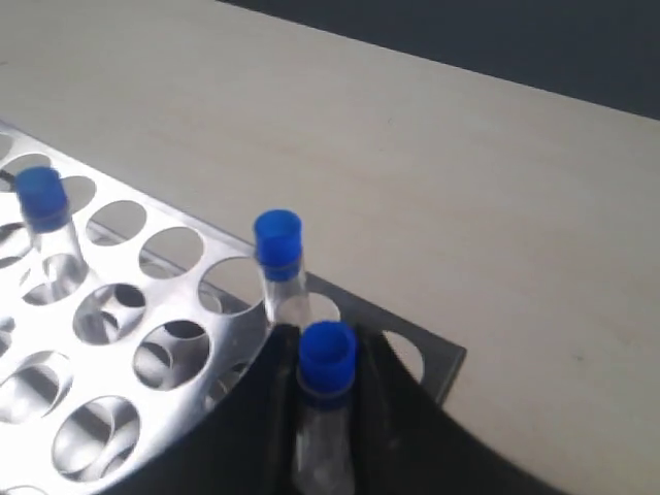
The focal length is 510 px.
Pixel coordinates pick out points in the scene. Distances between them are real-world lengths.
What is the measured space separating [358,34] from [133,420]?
1.364ft

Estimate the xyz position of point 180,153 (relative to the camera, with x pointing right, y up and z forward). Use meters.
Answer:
(-0.100, 0.050, 0.346)

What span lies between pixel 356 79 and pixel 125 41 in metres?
0.218

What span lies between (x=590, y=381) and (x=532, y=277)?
2.32 inches

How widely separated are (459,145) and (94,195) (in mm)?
239

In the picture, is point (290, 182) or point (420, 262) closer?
point (420, 262)

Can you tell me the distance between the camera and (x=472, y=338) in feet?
0.792

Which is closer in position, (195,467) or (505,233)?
(195,467)

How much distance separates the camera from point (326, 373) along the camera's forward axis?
0.311 ft

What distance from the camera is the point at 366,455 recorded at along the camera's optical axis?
9.0cm

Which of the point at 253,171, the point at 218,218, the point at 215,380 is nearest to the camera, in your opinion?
the point at 215,380

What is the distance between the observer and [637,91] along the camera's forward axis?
1.232ft

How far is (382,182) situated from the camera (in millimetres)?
322

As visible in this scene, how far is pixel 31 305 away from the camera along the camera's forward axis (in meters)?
0.151

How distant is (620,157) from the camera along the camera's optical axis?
1.108 ft

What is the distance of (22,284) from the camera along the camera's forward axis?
0.159 metres

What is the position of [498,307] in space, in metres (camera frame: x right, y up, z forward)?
(0.084, -0.041, 0.254)
